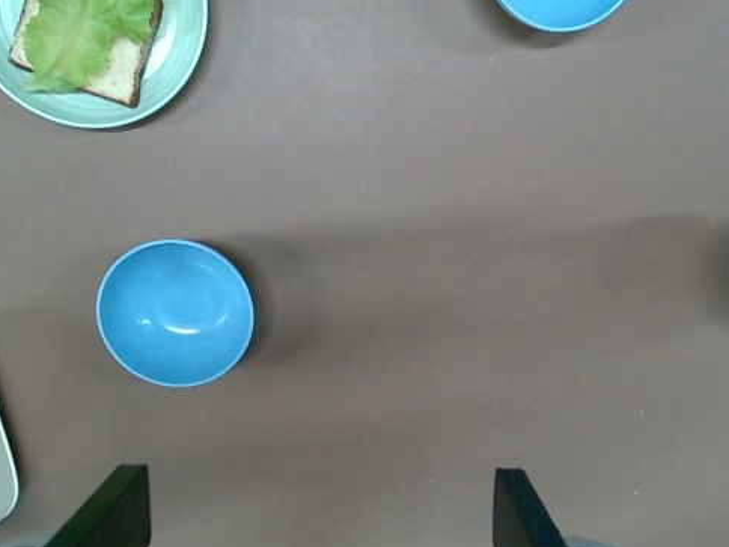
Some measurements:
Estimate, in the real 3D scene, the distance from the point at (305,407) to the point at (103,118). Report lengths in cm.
roughly 32.8 cm
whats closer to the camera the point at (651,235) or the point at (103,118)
the point at (103,118)
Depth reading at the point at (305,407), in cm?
roughly 59.1 cm
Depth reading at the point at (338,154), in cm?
roughly 53.0 cm
